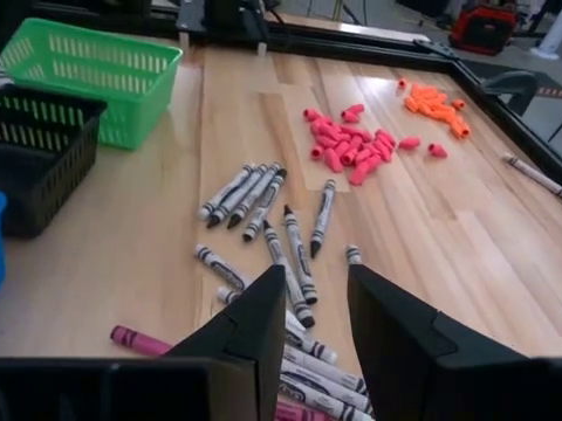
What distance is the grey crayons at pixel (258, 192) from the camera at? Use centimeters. Close to 31.0 centimeters.
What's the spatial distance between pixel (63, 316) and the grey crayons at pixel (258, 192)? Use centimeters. 16.0 centimeters
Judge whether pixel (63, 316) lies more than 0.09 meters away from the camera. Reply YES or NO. YES.
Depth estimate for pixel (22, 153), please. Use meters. The camera is 0.302 meters from pixel (22, 153).
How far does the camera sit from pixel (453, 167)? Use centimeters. Close to 40.5 centimeters.
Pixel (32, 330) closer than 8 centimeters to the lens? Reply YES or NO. NO.
